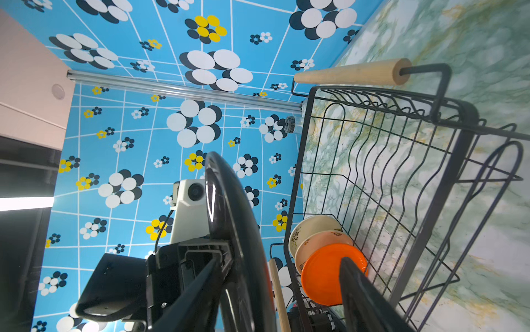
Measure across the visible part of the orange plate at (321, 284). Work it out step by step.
Actual span: about 14.7 cm
Edge pixels: (312, 299), (350, 245)
Span in the image = sqrt((350 - 312)^2 + (299 - 245)^2) = 66 px
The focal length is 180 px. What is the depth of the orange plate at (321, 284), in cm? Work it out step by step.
Distance from the camera = focal length * actual span / span in the image = 180 * 14.7 / 66 = 40.1 cm
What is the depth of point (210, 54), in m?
0.632
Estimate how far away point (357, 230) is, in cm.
46.4
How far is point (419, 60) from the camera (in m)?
0.329
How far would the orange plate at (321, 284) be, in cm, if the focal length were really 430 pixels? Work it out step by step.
Distance from the camera = focal length * actual span / span in the image = 430 * 14.7 / 66 = 95.8 cm
